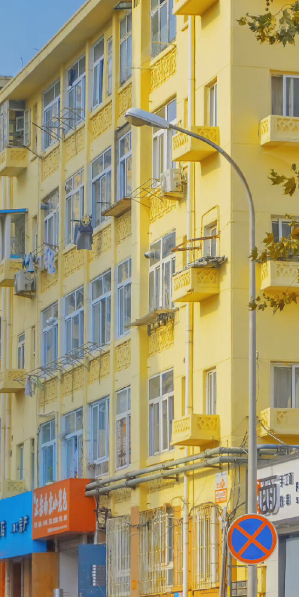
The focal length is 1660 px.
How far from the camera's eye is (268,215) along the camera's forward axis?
34595 mm

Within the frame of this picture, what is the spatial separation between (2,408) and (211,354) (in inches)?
717

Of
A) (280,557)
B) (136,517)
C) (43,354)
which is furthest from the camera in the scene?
(43,354)

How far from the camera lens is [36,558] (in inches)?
1812

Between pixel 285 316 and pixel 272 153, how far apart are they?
3.47 m

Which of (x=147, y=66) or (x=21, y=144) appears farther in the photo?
(x=21, y=144)

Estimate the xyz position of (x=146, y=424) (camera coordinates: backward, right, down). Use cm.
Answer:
(-3920, -8, 296)

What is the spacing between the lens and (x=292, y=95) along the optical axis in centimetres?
3525

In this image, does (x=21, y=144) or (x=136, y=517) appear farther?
(x=21, y=144)

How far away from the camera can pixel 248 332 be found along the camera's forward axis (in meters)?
32.5

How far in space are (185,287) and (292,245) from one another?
686 inches

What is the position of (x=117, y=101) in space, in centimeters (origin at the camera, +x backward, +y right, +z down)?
(-4164, -80, -495)

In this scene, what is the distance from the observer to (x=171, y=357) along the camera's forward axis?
37.6 metres

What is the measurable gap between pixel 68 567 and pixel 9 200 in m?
12.5

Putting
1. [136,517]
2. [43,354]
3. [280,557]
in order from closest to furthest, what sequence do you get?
[280,557], [136,517], [43,354]

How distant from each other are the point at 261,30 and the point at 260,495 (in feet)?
57.4

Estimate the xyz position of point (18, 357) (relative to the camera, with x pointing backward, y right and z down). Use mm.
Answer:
(-51551, -4057, 1841)

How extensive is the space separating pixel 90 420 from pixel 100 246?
458 centimetres

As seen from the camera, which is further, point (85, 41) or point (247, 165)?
point (85, 41)

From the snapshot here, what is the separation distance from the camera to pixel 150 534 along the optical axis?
3834 centimetres

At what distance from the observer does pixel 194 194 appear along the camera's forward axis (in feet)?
120

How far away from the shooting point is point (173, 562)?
3678 cm

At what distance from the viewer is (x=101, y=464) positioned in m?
42.5
